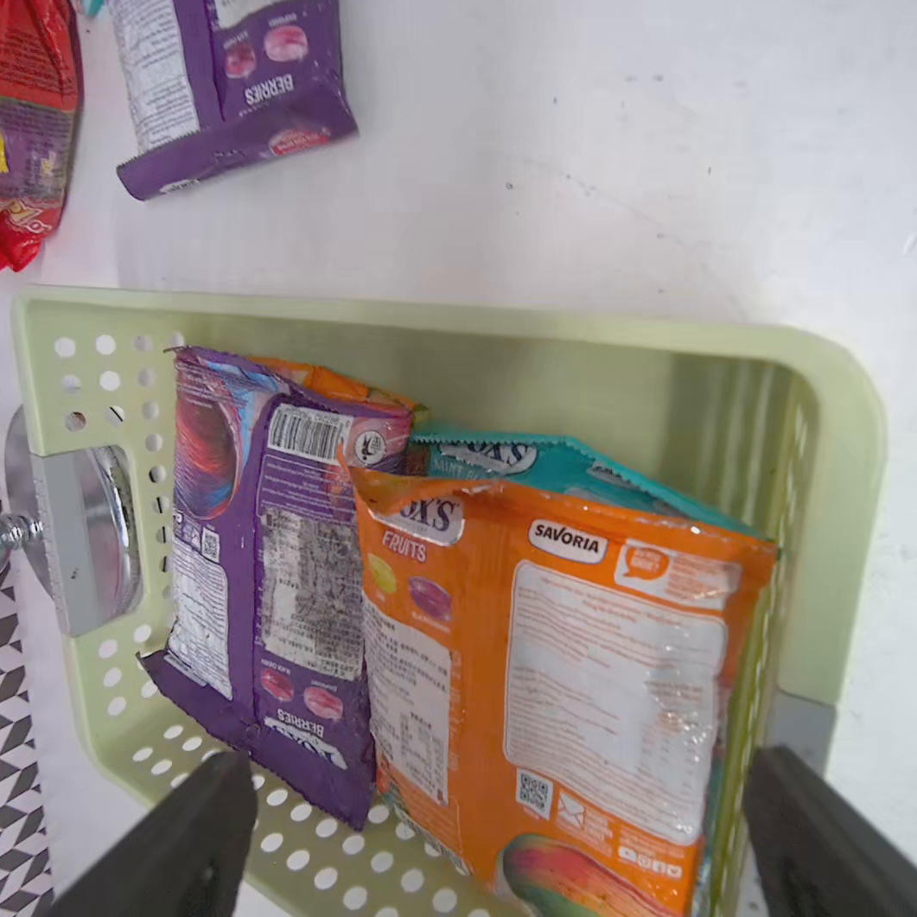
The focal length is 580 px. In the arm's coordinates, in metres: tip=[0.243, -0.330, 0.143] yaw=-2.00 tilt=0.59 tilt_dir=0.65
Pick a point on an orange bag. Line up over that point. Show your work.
Orange bag: pixel (556, 616)
Going straight down, the gripper lands at: (597, 602)
Error right in the picture ≈ -0.010 m
Error up in the picture ≈ -0.006 m
Picture right, in the arm's axes = (cos(yaw), sin(yaw)) = (cos(-2.00), sin(-2.00)) = (-0.416, -0.909)
Picture up, in the arm's axes = (-sin(yaw), cos(yaw)) = (0.909, -0.416)
Move = error right × picture right + error up × picture up = -0.010 × (-0.416, -0.909) + (-0.006) × (0.909, -0.416) = (-0.001, 0.012) m
Target = tip + move = (0.243, -0.330) + (-0.001, 0.012) = (0.242, -0.318) m
Distance to move = √((-0.001)² + 0.012²) = 0.012 m
Lined up to begin with (within 0.02 m)? 0.012 < 0.02, so yes
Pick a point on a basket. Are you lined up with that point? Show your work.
Basket: pixel (741, 410)
Going straight down, the gripper lands at: (597, 602)
Error right in the picture ≈ 0.024 m
Error up in the picture ≈ 0.039 m
Picture right, in the arm's axes = (cos(yaw), sin(yaw)) = (cos(-2.00), sin(-2.00)) = (-0.416, -0.909)
Picture up, in the arm's axes = (-sin(yaw), cos(yaw)) = (0.909, -0.416)
Move = error right × picture right + error up × picture up = 0.024 × (-0.416, -0.909) + 0.039 × (0.909, -0.416) = (0.025, -0.038) m
Target = tip + move = (0.243, -0.330) + (0.025, -0.038) = (0.268, -0.368) m
Distance to move = √(0.025² + (-0.038)²) = 0.045 m
Lined up (within 0.02 m)? 0.045 ≥ 0.02, so no
